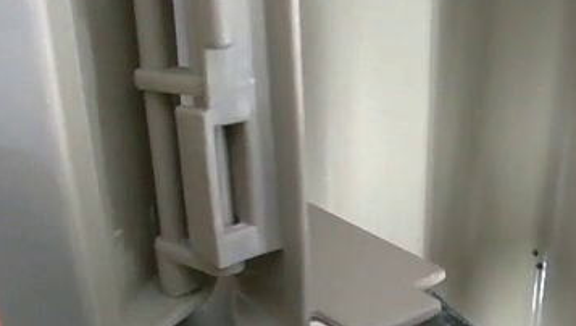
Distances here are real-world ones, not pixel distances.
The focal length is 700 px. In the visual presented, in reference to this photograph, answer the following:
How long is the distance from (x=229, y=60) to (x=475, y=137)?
0.571 ft

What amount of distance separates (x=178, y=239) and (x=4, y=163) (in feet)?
0.10

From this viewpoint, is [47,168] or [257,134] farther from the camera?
[257,134]

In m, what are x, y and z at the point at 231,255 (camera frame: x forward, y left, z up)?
(0.081, 0.006, -0.011)

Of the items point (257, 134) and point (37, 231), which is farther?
point (257, 134)

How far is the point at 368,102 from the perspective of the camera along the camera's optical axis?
0.709 ft

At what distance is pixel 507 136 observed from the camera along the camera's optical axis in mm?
236

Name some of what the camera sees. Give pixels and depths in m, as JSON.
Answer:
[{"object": "toolbox", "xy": [12, 149], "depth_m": 0.057}]

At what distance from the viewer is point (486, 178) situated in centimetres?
23.9

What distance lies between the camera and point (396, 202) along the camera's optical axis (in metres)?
0.23

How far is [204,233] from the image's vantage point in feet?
0.26

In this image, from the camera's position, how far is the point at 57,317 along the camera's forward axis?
0.06 metres

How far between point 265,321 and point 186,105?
0.04 metres

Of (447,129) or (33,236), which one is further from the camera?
(447,129)

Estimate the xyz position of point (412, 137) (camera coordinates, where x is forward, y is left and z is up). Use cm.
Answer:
(23.0, -4.1, 0.8)

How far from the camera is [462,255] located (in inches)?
9.59

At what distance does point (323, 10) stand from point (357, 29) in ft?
0.05

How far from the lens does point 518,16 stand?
22.7 centimetres
